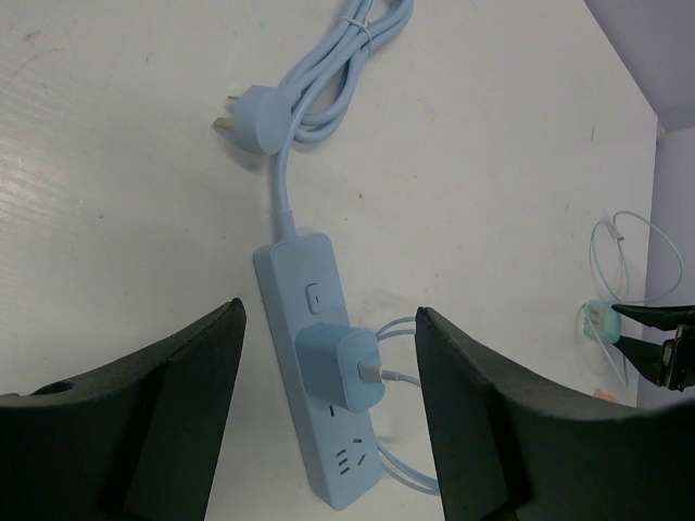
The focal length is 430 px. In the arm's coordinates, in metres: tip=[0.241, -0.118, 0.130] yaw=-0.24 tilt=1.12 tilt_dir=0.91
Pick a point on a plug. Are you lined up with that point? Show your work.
Plug: pixel (258, 122)
Going straight down, the gripper lands at: (199, 305)
Error right in the image ≈ 0.013 m
Error up in the image ≈ 0.099 m
Image right, in the arm's axes = (cos(yaw), sin(yaw)) = (cos(-0.24), sin(-0.24)) = (0.971, -0.238)
Image up, in the arm's axes = (-sin(yaw), cos(yaw)) = (0.238, 0.971)
Move = error right × image right + error up × image up = 0.013 × (0.971, -0.238) + 0.099 × (0.238, 0.971) = (0.036, 0.093) m
New position = tip + move = (0.241, -0.118) + (0.036, 0.093) = (0.277, -0.025) m
Distance to move = √(0.036² + 0.093²) = 0.100 m
Lined up (within 0.02 m)? 0.100 ≥ 0.02, so no
